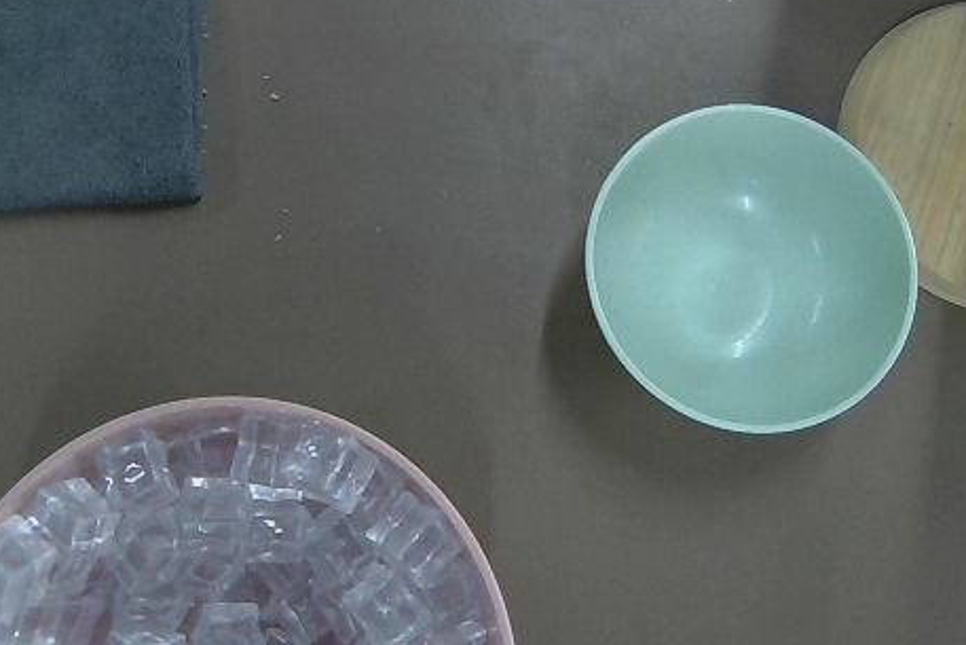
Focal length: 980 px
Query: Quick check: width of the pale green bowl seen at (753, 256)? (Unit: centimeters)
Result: I'd put it at 13.4 cm.
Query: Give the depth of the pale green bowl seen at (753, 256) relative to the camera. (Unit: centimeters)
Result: Approximately 44.1 cm.
